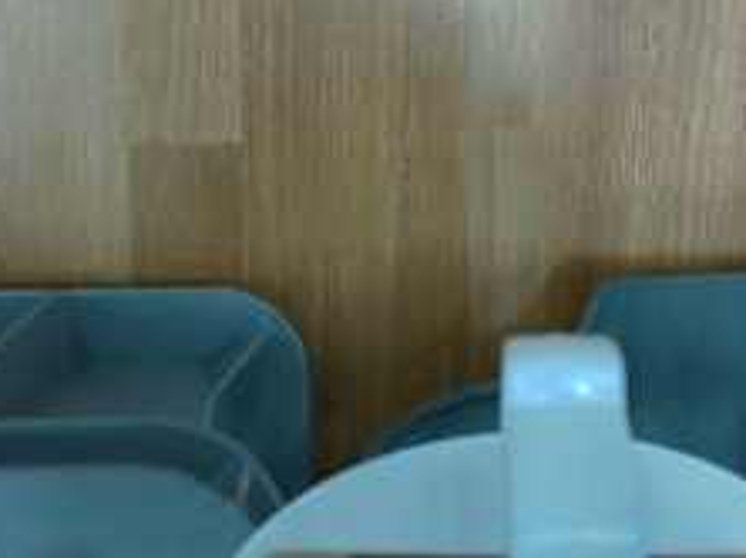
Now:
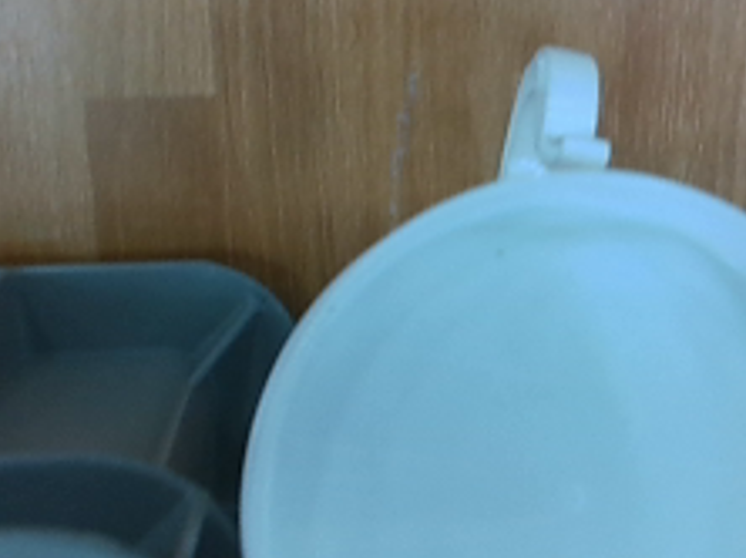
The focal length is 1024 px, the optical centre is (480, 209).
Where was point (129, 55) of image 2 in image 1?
[168, 107]
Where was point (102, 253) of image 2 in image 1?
[135, 280]
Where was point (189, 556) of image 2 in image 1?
[245, 494]
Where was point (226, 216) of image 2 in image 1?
[246, 247]
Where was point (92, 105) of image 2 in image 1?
[134, 149]
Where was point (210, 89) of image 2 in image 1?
[237, 137]
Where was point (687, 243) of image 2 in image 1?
moved
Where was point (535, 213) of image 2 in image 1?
moved
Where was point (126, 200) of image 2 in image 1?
[159, 231]
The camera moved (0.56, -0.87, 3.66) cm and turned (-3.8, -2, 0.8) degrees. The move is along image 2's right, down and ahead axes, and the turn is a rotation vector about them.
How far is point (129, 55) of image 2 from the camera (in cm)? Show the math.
Match in image 1: (168, 107)
Lens distortion: small
Without the rotation = (168, 107) rotated by (3.8, 2, -0.8) degrees = (202, 43)
Shift in x = 202 - 129 = 73 px
Pixels from centre = 202 - 480 = -278 px
Depth = (focal length · move right - pixels from centre · move ahead) / shift = (1024 · 0.56 - (-278) · 3.66) / 73 = (573.44 - (-1017.48)) / 73 = 1590.92 / 73 = 21.8 cm
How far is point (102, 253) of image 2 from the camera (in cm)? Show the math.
Match in image 1: (135, 280)
Lens distortion: small
Without the rotation = (135, 280) rotated by (3.8, 2, -0.8) degrees = (176, 216)
Shift in x = 176 - 102 = 74 px
Pixels from centre = 176 - 480 = -304 px
Depth = (focal length · move right - pixels from centre · move ahead) / shift = (1024 · 0.56 - (-304) · 3.66) / 74 = (573.44 - (-1112.64)) / 74 = 1686.08 / 74 = 22.8 cm
